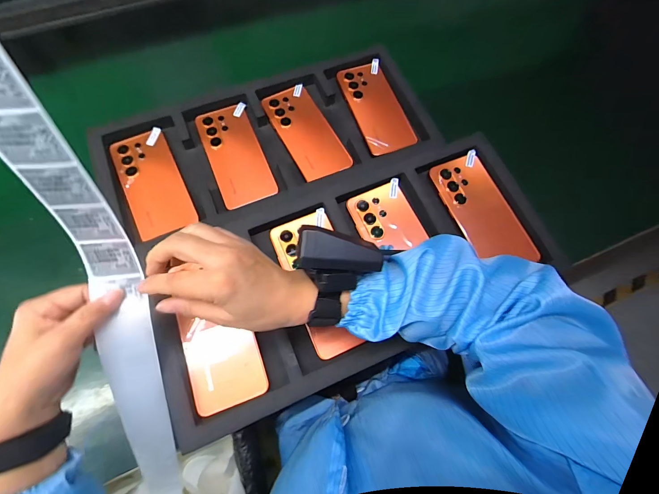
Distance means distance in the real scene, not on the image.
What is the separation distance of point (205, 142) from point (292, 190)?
157mm

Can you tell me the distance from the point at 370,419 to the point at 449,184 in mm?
306

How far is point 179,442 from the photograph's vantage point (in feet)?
1.034

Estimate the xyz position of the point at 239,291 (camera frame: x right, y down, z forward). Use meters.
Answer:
(-0.068, 0.034, 0.232)

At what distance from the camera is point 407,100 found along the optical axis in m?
0.500

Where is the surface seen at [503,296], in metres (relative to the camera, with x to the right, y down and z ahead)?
(0.145, 0.041, 0.254)

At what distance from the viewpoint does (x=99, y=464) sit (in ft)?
1.251

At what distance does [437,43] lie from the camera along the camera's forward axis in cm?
122.7

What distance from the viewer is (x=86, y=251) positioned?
265 mm

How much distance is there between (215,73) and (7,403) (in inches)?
23.28

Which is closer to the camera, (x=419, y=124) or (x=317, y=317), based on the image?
(x=317, y=317)

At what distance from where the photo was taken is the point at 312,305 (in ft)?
0.856

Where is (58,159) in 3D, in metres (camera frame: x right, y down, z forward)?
(-0.180, -0.058, 0.203)

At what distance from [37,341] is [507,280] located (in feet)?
1.246

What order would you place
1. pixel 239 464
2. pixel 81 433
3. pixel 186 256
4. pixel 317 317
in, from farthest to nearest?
pixel 239 464
pixel 81 433
pixel 317 317
pixel 186 256

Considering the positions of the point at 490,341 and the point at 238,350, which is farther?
the point at 238,350

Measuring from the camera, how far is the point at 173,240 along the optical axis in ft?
0.782

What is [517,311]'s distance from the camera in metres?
0.239

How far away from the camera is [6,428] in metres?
0.222

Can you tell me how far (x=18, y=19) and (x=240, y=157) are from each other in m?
0.579

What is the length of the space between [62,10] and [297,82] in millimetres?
543

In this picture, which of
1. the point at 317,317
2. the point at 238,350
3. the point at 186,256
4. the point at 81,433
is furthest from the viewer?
the point at 81,433

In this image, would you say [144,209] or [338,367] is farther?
[144,209]
